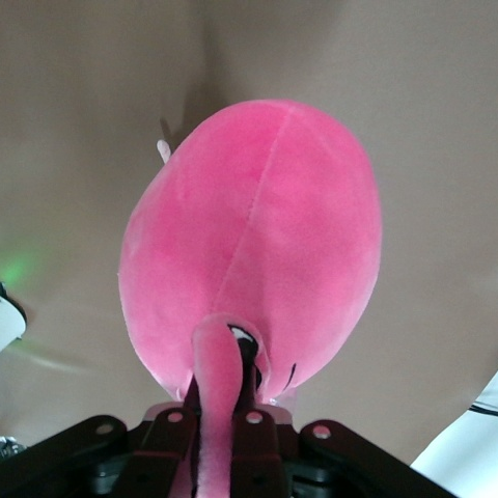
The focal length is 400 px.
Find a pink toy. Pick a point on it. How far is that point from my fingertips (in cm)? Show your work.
Where the fingertips would meet: pixel (224, 405), depth ≈ 16.4 cm
Pink toy: pixel (252, 233), depth ≈ 16.5 cm
Forward = object depth - fingertip depth = 16.5 - 16.4 = 0.1 cm
Right of the fingertips ≈ 1.2 cm
Down from the fingertips ≈ -7.0 cm
Straight-line distance = √(forward² + right² + down²) = √(0.1² + 1.2² + (-7.0)²) = 7.1 cm
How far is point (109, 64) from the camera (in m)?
0.51
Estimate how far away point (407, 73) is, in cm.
46.0
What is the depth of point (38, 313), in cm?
87.7
